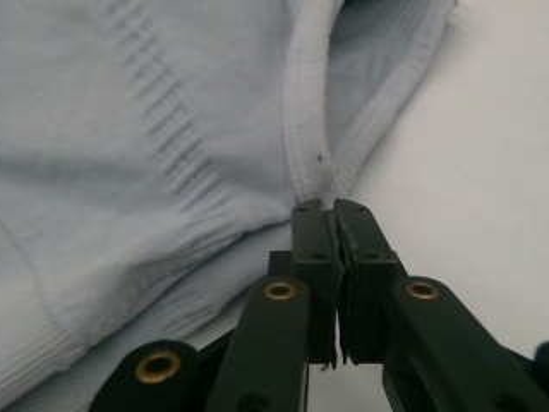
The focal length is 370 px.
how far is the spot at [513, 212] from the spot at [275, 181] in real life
0.098 m.
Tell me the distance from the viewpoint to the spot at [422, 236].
0.142 m.
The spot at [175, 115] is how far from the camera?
0.140 m.
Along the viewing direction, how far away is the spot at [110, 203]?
0.132 m.
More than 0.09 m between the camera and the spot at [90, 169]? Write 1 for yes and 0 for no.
1
